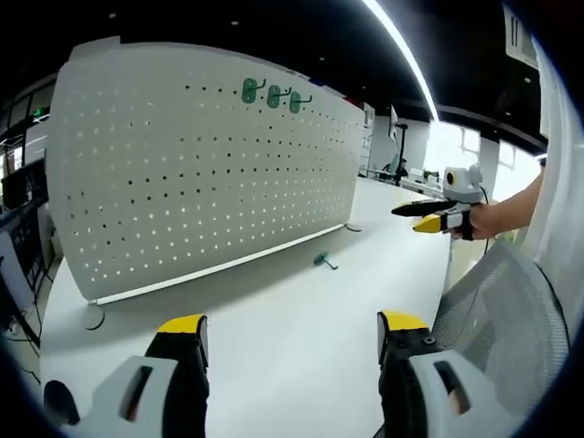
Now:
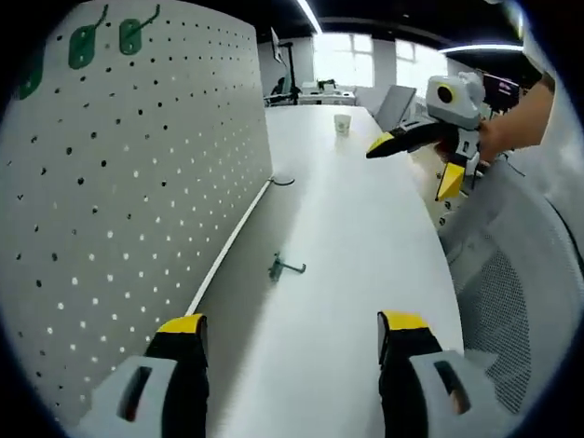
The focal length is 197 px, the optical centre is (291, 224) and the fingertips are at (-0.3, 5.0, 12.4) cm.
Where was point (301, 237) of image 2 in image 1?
[347, 256]
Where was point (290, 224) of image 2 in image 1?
[342, 248]
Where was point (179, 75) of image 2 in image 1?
[296, 130]
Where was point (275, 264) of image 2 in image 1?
[321, 258]
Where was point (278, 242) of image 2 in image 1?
[330, 251]
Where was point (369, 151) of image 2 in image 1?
[393, 209]
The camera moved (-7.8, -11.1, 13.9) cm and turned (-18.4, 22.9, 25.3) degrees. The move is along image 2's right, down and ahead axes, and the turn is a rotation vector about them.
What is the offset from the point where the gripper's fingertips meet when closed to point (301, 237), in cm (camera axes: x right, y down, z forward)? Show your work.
Match in image 1: (347, 256)
Lens distortion: small
Without the rotation = (347, 256) rotated by (18.4, -22.9, -25.3) degrees = (263, 184)
Disparity in y = 184 - 237 = -53 px
Pixels from centre = 184 - 224 = -40 px
Depth = (focal length × move down - pixels from centre × move ahead) / disparity = (197 × (-11.1) - (-40) × 13.9) / (-53) = (-2186.7 - (-556)) / (-53) = -1630.7 / (-53) = 30.8 cm
Right of the camera = (x - centre x) × depth / focal length = (301 - 291) × 30.8 / 197 = 1.6 cm
Down from the camera = (y - centre y) × depth / focal length = (237 - 224) × 30.8 / 197 = 2.0 cm
Offset = (right, down, depth) - fingertips = (1.6, 2.0, 30.8) - (-0.3, 5.0, 12.4) = (1.9, -3.0, 18.4) cm
If I closed now, would that point be between the fingertips? no
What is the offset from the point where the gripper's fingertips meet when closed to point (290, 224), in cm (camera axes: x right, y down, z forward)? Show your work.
Match in image 1: (342, 248)
Lens distortion: small
Without the rotation = (342, 248) rotated by (18.4, -22.9, -25.3) degrees = (255, 179)
Disparity in y = 179 - 224 = -45 px
Pixels from centre = 179 - 224 = -45 px
Depth = (focal length × move down - pixels from centre × move ahead) / disparity = (197 × (-11.1) - (-45) × 13.9) / (-45) = (-2186.7 - (-625.5)) / (-45) = -1561.2 / (-45) = 34.7 cm
Right of the camera = (x - centre x) × depth / focal length = (290 - 291) × 34.7 / 197 = -0.2 cm
Down from the camera = (y - centre y) × depth / focal length = (224 - 224) × 34.7 / 197 = 0.0 cm
Offset = (right, down, depth) - fingertips = (-0.2, 0.0, 34.7) - (-0.3, 5.0, 12.4) = (0.1, -5.0, 22.3) cm
If I closed now, would that point be between the fingertips? no
